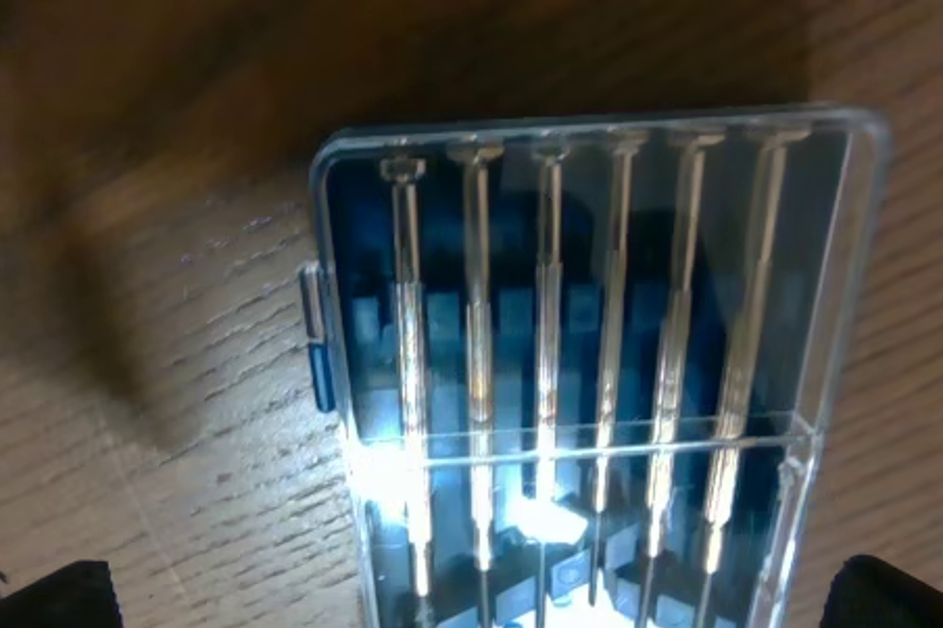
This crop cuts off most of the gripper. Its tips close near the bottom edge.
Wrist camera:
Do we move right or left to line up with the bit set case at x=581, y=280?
right
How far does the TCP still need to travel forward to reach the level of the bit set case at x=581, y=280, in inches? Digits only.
1.0
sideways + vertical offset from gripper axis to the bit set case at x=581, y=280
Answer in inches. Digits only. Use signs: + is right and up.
(0.9, 1.6)
